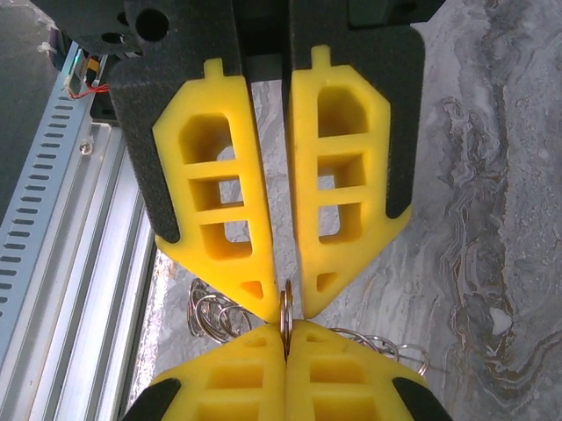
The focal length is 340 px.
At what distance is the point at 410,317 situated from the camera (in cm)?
28.1

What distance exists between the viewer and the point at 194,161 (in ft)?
0.260

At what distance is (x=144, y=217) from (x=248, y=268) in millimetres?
249

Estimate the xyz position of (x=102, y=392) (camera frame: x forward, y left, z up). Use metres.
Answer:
(0.253, 0.134, -0.136)

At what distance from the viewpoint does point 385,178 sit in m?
0.077

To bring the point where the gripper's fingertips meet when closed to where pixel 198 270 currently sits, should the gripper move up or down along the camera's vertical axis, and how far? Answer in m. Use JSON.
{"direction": "up", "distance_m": 0.021}

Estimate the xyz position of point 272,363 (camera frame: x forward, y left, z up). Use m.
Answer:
(0.069, 0.002, -0.031)

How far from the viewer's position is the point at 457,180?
0.327 m

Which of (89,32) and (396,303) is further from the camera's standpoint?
(396,303)

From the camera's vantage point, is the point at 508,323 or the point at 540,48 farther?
the point at 540,48

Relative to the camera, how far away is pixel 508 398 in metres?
0.262

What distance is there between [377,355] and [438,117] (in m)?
0.339

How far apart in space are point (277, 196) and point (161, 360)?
164mm

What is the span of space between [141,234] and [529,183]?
14.39 inches

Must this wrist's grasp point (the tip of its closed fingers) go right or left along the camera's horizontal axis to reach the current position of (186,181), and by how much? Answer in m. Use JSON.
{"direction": "left", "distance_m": 0.022}

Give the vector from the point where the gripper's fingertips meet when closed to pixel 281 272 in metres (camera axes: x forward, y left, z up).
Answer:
(0.196, 0.002, -0.016)

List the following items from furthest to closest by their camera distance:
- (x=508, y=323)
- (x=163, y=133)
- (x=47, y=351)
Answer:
(x=508, y=323) > (x=47, y=351) > (x=163, y=133)

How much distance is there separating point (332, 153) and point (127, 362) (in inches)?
10.31

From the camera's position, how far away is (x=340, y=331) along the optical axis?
0.898 ft

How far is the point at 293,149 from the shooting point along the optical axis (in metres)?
0.075

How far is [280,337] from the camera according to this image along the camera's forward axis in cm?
8.2

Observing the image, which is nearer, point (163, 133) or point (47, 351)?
point (163, 133)

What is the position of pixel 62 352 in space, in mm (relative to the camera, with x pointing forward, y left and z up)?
(262, 169, -109)

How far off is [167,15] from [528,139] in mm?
394

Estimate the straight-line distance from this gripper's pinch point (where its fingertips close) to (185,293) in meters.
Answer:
0.206

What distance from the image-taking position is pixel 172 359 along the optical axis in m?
0.263

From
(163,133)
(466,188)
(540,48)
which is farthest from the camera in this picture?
(540,48)
